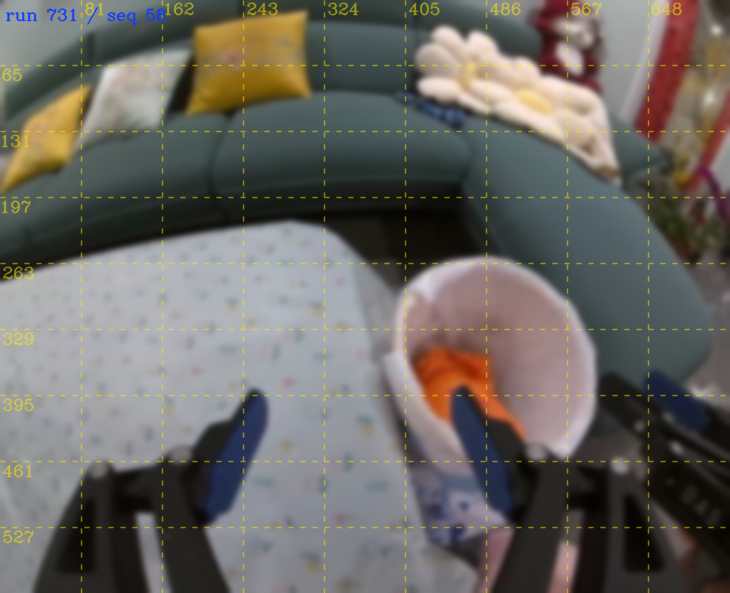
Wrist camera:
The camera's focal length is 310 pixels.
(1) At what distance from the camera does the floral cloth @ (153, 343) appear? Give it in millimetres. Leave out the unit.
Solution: 288
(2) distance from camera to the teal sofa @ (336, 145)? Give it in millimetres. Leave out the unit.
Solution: 718
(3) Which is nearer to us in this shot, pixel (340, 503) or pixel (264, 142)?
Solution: pixel (340, 503)
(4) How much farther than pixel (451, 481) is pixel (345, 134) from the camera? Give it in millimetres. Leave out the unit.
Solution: 483
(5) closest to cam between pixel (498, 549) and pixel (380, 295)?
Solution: pixel (498, 549)
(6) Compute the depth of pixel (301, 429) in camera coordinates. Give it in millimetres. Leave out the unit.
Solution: 257
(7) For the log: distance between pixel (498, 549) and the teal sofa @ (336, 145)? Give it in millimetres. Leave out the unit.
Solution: 859
